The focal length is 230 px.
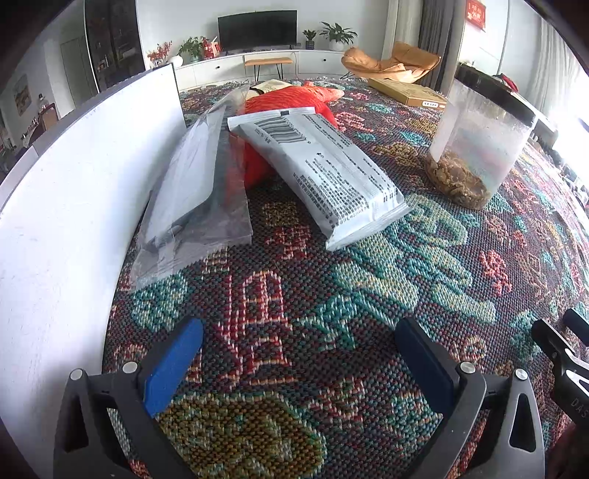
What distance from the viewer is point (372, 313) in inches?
4.66

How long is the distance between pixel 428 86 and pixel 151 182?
290.7 cm

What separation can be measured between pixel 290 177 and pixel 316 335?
0.091 m

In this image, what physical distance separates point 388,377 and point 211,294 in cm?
10.7

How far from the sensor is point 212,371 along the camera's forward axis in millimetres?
99

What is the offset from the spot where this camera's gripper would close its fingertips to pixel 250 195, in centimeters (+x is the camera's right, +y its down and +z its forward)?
(-3.7, -7.9, 3.8)

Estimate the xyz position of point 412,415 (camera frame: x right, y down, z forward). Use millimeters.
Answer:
(59, 84, 84)

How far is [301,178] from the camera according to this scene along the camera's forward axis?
0.126 m

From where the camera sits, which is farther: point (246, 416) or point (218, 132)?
point (218, 132)

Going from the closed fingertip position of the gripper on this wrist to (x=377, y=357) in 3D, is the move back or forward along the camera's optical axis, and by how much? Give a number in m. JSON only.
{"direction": "back", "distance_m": 0.027}

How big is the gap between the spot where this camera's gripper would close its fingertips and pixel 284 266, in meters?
0.028

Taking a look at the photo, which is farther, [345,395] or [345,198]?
[345,198]

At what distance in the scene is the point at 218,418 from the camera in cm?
8.5

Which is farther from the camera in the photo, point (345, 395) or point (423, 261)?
point (423, 261)

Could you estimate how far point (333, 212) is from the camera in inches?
4.76

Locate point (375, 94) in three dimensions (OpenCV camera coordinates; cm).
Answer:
(15.2, -31.2, 34.8)

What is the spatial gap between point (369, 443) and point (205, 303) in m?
0.116

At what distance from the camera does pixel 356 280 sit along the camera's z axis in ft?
0.426

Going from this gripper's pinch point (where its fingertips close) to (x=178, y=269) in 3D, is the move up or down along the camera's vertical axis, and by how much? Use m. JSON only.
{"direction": "up", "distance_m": 0.024}

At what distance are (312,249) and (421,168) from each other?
16.0cm

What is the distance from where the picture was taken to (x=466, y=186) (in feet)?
0.522

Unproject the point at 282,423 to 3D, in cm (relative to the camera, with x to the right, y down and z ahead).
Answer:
(-0.7, 8.1, 8.6)

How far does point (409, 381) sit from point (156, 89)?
0.294m

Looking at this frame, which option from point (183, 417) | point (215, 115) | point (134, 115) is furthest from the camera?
point (215, 115)

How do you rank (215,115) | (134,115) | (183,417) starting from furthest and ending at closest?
(215,115) → (134,115) → (183,417)

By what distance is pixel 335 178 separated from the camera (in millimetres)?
134

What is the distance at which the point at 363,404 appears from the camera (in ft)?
0.295
